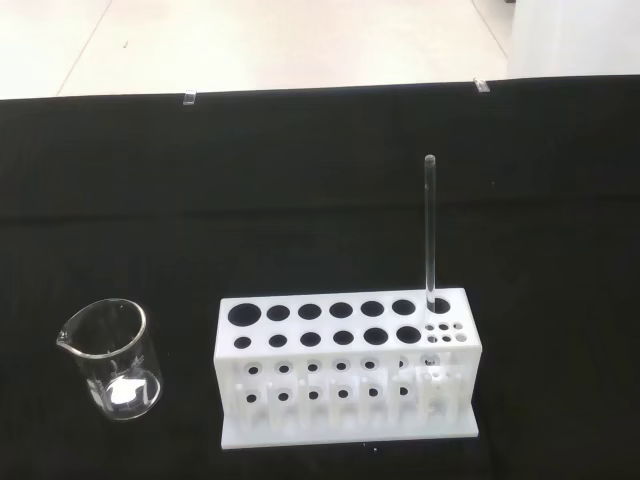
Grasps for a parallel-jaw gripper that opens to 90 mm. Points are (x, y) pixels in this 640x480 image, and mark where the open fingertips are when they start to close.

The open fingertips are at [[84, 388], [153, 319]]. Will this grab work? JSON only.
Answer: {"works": true}

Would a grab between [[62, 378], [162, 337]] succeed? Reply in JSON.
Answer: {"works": true}

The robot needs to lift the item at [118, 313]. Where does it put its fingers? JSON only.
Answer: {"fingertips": [[58, 369], [158, 328]]}

